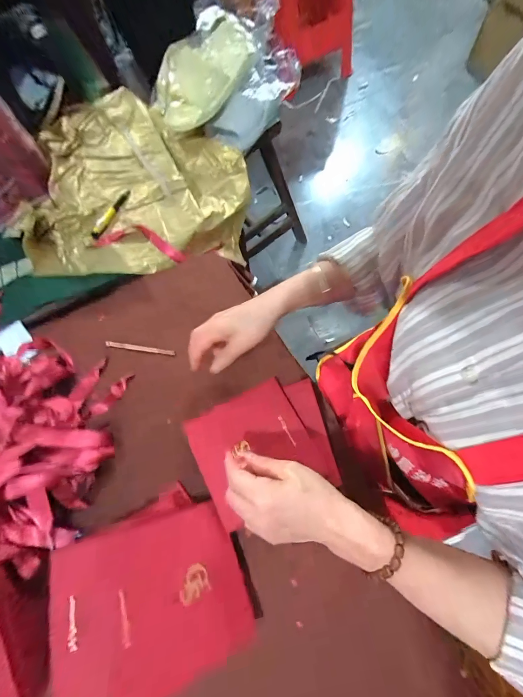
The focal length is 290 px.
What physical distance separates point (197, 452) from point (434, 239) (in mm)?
346

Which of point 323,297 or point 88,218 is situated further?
point 88,218

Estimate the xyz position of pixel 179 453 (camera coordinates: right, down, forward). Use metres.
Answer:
(-0.112, 0.146, 0.394)

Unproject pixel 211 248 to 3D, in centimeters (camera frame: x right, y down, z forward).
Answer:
(-10.2, -20.2, 59.7)

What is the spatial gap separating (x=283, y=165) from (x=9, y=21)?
0.99 metres

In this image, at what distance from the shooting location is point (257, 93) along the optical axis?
26.42 inches

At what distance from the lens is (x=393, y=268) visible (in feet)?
1.06

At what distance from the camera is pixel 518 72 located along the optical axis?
0.17 m

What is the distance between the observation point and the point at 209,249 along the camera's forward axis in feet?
1.95

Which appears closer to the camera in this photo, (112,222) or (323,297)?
(323,297)

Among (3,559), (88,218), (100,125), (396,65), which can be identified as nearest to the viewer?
(3,559)

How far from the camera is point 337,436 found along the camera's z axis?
0.46m

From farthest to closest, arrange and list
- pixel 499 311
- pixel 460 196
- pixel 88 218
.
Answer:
pixel 88 218 → pixel 460 196 → pixel 499 311

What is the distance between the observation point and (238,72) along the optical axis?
0.62 m

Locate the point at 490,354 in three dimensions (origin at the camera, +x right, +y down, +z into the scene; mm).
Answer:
(147, 4, 182)

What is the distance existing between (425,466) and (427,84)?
6.220 ft

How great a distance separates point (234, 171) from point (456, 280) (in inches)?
23.41

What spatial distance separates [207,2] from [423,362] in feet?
3.03

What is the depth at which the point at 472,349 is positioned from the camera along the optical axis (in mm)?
193

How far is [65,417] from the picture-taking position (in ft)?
1.37

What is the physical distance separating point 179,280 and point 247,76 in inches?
21.01

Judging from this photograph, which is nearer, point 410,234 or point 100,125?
point 410,234

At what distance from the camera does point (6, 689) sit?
0.27m
